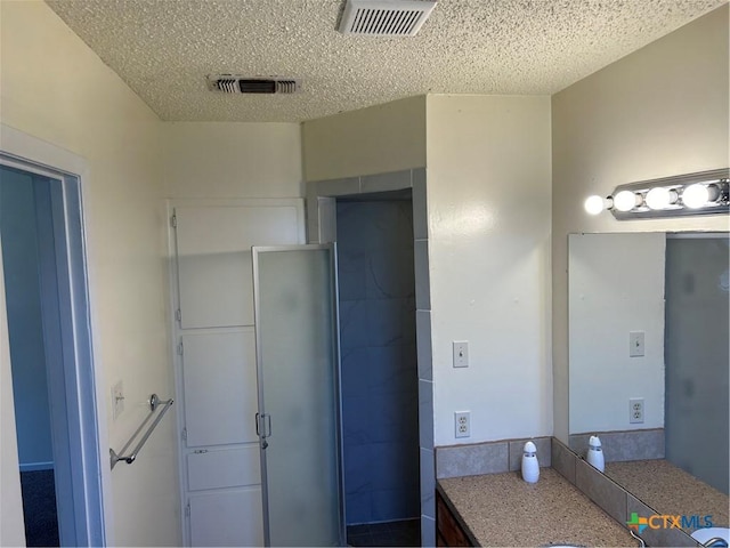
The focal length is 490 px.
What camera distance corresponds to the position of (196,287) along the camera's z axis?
272cm

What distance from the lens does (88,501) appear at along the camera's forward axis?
1.56 metres

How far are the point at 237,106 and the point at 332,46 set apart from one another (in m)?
0.85

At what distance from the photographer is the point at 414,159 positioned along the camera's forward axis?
89.4 inches

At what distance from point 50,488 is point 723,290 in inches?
124

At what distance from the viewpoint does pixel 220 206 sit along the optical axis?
2.71 metres

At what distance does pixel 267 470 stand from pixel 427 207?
1.54 m

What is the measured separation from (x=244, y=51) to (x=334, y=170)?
94 centimetres

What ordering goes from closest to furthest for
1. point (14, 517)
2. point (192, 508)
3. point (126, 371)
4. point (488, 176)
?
1. point (14, 517)
2. point (126, 371)
3. point (488, 176)
4. point (192, 508)

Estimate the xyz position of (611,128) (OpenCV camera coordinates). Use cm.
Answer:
(96, -57, 192)

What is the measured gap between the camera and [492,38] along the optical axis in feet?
5.38

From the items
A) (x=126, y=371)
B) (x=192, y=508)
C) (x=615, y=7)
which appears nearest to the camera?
(x=615, y=7)

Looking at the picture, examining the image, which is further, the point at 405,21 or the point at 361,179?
the point at 361,179

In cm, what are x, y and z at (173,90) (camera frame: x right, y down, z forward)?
(-82, -78, 211)

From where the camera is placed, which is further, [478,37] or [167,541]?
[167,541]

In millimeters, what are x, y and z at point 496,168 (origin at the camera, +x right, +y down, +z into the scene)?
(614, -492, 2297)

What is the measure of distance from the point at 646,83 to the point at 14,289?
3.22 metres

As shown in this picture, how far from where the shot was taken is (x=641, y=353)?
6.13 feet

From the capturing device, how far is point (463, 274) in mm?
2291

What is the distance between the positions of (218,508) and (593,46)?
2.87 metres

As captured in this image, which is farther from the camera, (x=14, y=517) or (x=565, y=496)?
(x=565, y=496)

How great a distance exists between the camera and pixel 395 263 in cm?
341

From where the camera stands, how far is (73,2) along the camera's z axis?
4.30 feet
